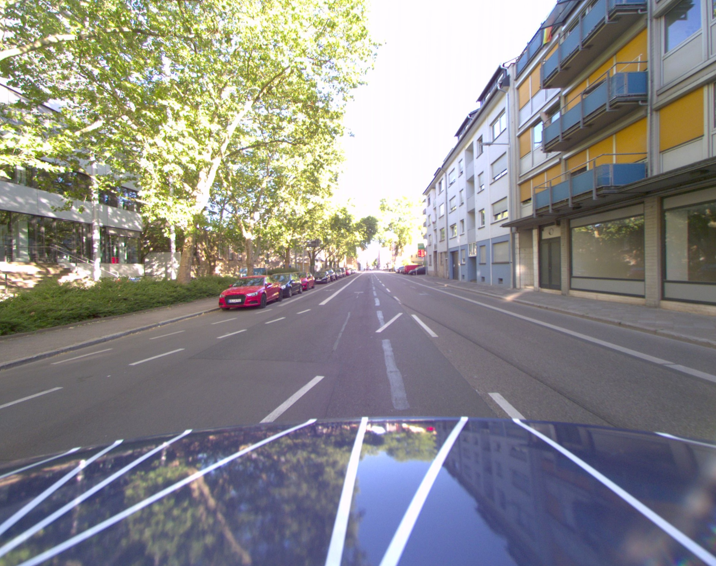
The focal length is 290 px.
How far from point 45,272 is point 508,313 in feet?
72.9

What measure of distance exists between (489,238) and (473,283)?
4509mm

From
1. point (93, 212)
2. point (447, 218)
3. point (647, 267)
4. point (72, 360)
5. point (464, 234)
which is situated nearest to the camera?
point (72, 360)

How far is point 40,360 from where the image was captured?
6.27m

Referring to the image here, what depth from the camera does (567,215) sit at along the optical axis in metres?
12.0

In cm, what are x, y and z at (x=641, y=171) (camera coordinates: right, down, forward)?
(868, -341, 864)

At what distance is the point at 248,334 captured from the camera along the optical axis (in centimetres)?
806

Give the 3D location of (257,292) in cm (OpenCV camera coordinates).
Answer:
(-422, 35, 1254)

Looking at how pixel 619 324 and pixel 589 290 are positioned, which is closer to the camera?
pixel 619 324

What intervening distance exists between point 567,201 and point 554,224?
3.59m

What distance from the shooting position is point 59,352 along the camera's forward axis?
684 centimetres

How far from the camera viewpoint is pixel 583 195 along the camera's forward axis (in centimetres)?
964

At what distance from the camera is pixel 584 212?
11436 millimetres

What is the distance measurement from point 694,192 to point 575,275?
5.52 m

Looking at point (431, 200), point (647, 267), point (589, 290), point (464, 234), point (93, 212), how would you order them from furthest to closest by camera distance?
point (431, 200) → point (464, 234) → point (93, 212) → point (589, 290) → point (647, 267)

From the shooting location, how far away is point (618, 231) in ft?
40.5

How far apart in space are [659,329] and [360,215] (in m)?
45.5

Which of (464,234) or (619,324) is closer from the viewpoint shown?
(619,324)

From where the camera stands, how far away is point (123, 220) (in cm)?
2613

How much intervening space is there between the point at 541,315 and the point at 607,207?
4.82m

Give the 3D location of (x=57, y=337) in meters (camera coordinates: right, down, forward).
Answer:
(-8.00, 1.44, 8.13)

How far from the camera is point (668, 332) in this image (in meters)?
6.55

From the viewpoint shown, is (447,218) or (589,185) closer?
(589,185)
